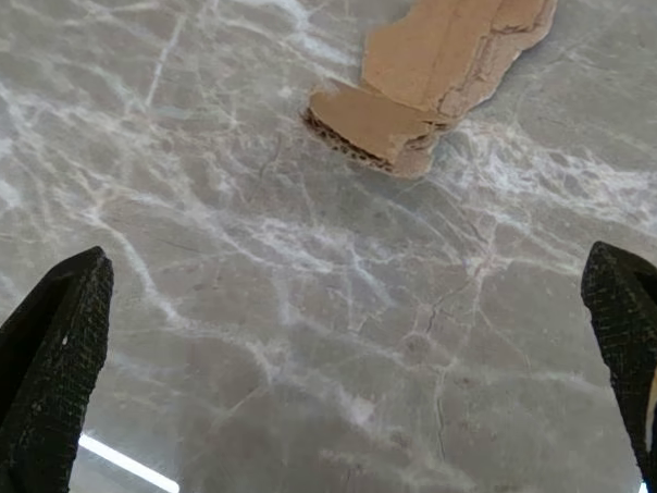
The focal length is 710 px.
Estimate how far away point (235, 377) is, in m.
0.168
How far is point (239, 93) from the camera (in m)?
0.195
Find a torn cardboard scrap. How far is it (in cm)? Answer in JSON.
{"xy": [441, 54], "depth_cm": 19.2}
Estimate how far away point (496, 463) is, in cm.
15.8
